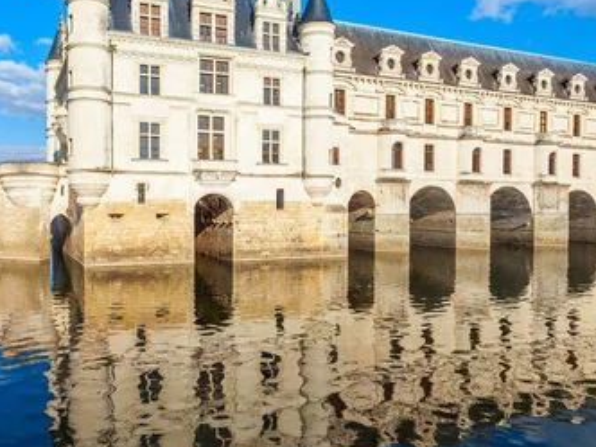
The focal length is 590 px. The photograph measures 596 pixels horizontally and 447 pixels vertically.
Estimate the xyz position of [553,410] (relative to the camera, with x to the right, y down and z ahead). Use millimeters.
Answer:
(5097, 3777, 12705)

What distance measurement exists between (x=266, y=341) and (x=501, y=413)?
22.7ft

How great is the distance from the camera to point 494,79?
48697 mm

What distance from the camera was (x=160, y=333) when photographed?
17.9 m

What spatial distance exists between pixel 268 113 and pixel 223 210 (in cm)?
689

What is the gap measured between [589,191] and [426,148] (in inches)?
671

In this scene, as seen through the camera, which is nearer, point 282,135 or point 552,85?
point 282,135

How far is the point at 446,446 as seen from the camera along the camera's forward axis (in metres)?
10.6

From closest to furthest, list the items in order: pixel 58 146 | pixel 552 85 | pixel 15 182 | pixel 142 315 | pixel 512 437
pixel 512 437 → pixel 142 315 → pixel 15 182 → pixel 58 146 → pixel 552 85

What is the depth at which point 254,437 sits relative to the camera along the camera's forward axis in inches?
410

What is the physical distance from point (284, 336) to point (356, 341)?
6.98 feet

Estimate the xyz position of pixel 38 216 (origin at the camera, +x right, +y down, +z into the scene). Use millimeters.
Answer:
(-15515, -442, 33349)

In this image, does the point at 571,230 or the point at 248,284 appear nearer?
the point at 248,284

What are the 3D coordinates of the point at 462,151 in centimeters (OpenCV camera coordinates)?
(1186, -531, 4528)

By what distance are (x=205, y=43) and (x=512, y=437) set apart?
26.7 meters

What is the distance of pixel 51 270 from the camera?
105 feet

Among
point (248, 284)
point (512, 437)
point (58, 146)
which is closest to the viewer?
point (512, 437)

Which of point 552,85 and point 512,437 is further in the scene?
point 552,85

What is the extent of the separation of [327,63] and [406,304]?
17387mm

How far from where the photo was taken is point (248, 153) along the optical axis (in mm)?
34095

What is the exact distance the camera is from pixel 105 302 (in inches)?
880

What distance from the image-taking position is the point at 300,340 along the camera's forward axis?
57.7ft

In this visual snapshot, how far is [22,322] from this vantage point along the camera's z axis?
18918 millimetres
